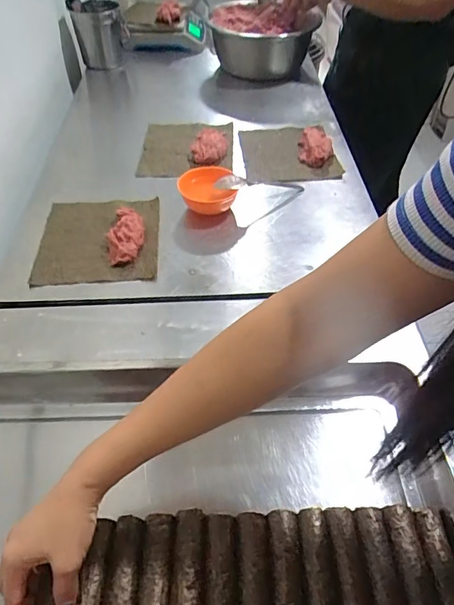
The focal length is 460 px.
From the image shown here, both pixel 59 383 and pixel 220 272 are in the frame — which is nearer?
pixel 59 383

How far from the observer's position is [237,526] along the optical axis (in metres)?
0.43

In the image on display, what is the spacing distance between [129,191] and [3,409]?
1.452 feet

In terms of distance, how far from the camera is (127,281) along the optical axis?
2.267 ft

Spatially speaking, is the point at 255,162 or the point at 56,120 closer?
the point at 255,162

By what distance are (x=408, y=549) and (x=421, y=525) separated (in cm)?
2.9

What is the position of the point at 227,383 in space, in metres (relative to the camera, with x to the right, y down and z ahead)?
(0.000, 0.062, 0.350)

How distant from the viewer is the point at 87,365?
0.53 m

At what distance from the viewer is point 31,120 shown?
1.17 metres

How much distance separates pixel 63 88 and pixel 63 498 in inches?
42.17

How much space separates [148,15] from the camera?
1319mm

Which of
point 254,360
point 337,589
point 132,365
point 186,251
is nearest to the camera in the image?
point 254,360

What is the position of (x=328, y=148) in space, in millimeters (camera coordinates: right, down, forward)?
(195, -296, 886)

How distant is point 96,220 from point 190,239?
0.18 m

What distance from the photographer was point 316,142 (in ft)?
2.92

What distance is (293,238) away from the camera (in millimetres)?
747

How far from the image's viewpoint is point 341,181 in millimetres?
846

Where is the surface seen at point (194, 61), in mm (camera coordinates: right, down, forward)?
(-89, -662, 1271)

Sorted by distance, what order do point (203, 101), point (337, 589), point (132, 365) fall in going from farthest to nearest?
point (203, 101) > point (132, 365) > point (337, 589)

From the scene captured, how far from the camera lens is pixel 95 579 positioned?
0.40 m

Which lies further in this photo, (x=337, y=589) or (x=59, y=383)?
(x=59, y=383)

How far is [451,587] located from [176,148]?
0.82 meters

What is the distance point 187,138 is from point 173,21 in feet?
1.74
